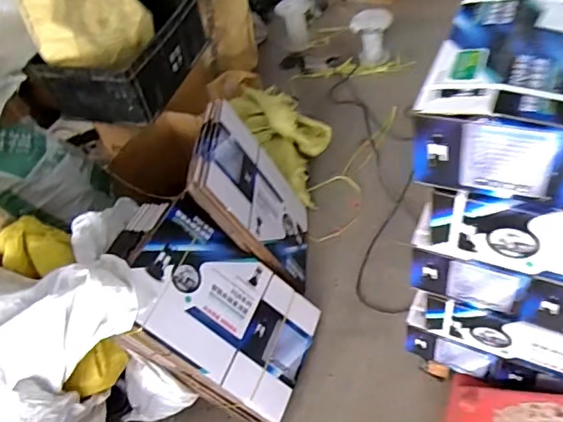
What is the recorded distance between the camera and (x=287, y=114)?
6.360ft

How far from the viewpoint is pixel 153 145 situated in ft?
6.011

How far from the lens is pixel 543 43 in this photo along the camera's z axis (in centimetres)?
80.7

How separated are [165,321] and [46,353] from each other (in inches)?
12.49

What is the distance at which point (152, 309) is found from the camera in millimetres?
1293

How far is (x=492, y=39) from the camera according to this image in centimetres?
84.0

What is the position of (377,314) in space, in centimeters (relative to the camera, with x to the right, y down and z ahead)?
(30.8, 33.0, 155.6)

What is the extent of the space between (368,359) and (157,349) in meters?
0.635

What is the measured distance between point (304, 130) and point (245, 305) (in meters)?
0.815

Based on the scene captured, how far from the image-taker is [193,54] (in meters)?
1.965

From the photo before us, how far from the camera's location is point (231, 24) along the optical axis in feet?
7.881

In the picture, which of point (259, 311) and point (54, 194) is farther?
point (54, 194)

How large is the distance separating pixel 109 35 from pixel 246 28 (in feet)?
2.671

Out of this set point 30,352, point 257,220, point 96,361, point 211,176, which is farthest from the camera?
point 257,220

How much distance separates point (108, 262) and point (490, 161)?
3.069ft

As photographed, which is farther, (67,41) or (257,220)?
(67,41)

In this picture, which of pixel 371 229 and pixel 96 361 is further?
pixel 371 229

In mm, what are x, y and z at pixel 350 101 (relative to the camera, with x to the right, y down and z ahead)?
(352, -558, 2476)

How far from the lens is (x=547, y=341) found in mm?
1040

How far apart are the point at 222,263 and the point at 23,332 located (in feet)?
1.883

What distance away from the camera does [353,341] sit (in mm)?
1527

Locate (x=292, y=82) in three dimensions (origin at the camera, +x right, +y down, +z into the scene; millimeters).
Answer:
(58, -690, 2615)

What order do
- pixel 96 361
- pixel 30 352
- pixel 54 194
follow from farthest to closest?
1. pixel 54 194
2. pixel 96 361
3. pixel 30 352
